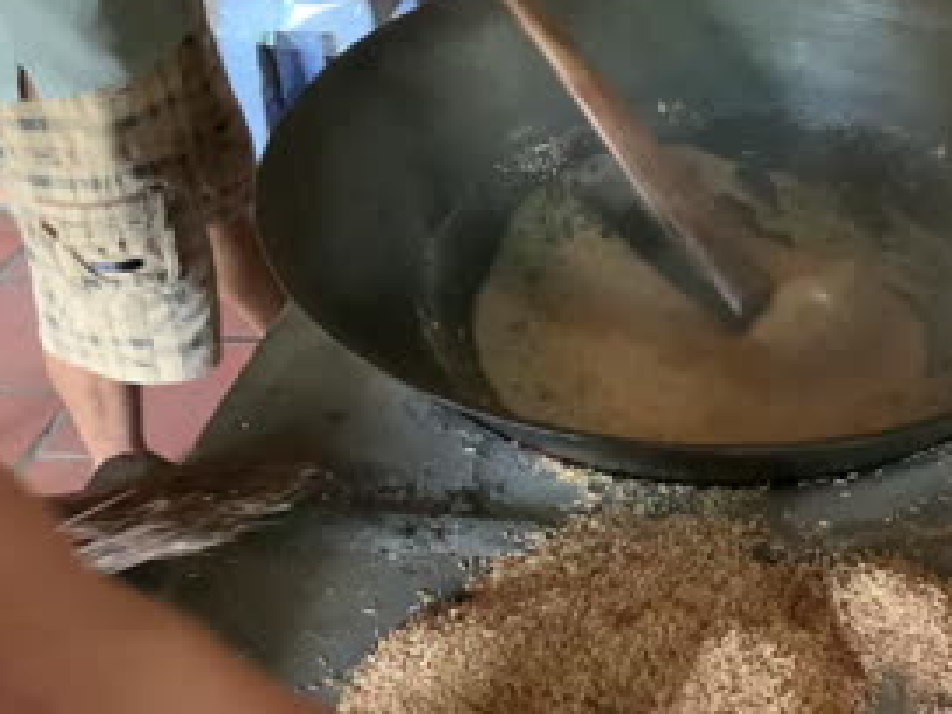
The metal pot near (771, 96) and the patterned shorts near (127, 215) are 0.73m apart.
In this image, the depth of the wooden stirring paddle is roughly 1.97m.
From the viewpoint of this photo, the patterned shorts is 2.32m away.
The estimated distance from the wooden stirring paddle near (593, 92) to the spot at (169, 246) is 0.66m.
